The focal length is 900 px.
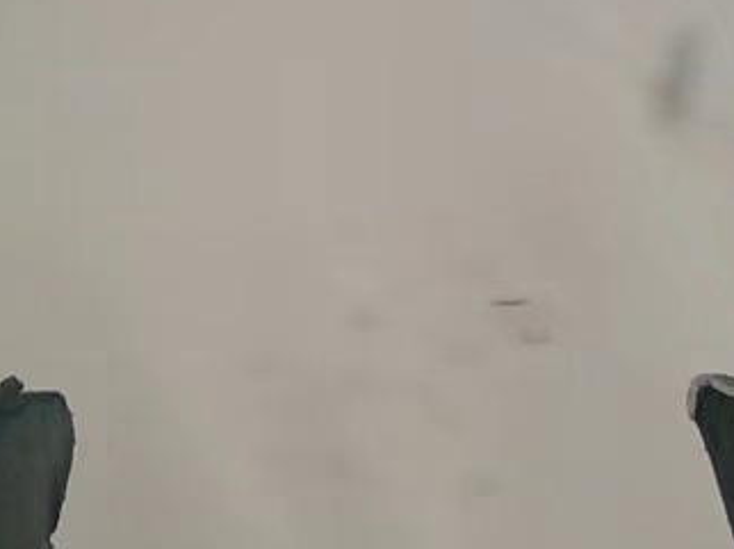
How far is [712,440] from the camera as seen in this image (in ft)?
0.321

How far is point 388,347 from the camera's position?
0.212 m

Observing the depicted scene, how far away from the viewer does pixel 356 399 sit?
0.201 meters

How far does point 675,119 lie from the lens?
29.2 cm

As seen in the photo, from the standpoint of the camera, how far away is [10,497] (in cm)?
7.8

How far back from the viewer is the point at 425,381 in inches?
8.23

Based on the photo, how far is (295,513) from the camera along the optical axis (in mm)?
173
